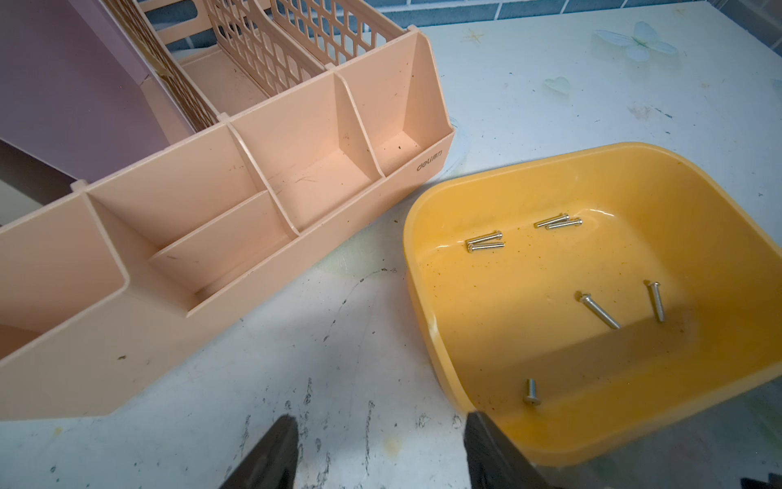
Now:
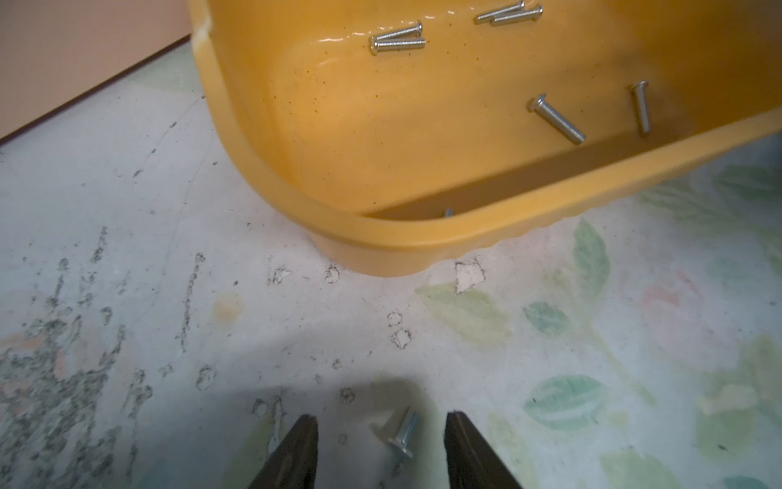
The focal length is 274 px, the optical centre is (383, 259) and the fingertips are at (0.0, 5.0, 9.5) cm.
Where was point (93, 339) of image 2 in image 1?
[311, 462]
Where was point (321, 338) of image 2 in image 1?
[454, 471]
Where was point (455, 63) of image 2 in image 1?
[524, 260]
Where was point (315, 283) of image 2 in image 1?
[446, 428]
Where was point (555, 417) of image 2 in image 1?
out of view
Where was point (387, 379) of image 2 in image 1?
out of view
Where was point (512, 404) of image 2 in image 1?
out of view
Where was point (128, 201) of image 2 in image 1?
[322, 359]
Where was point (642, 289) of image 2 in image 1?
[668, 445]
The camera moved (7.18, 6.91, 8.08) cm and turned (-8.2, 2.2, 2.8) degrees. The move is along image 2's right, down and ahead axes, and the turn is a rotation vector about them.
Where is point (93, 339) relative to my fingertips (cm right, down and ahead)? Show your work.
In image 1: (311, 462)
Lens distortion: small
Without the rotation = (311, 462) rotated by (8.2, -2.2, -2.8) degrees = (315, 411)
Parallax in x = 315 - 93 = 222 px
Pixels from centre = 315 - 383 = -68 px
Depth = (focal length · move right - pixels from centre · move ahead) / parallax = (274 · 7.18 - (-68) · 8.08) / 222 = (1967.32 - (-549.44)) / 222 = 2516.76 / 222 = 11.3 cm
Right of the camera ≈ -12.0 cm
Down from the camera ≈ 3.1 cm
From the fingertips = (right, down, depth) - fingertips = (-12.0, 3.1, 11.3) - (0.0, 5.0, 9.5) = (-12.0, -1.9, 1.8) cm
Would the fingertips close on that exact spot? no
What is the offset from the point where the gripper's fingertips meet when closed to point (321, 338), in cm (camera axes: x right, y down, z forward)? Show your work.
In image 1: (454, 471)
Lens distortion: small
Without the rotation = (454, 471) rotated by (8.2, -2.2, -2.8) degrees = (445, 410)
Parallax in x = 445 - 321 = 124 px
Pixels from centre = 445 - 383 = 62 px
Depth = (focal length · move right - pixels from centre · move ahead) / parallax = (274 · 7.18 - 62 · 8.08) / 124 = (1967.32 - 500.96) / 124 = 1466.36 / 124 = 11.8 cm
Right of the camera ≈ -2.7 cm
Down from the camera ≈ 3.2 cm
From the fingertips = (right, down, depth) - fingertips = (-2.7, 3.2, 11.8) - (0.0, 5.0, 9.5) = (-2.7, -1.8, 2.3) cm
Would the fingertips close on that exact spot? no
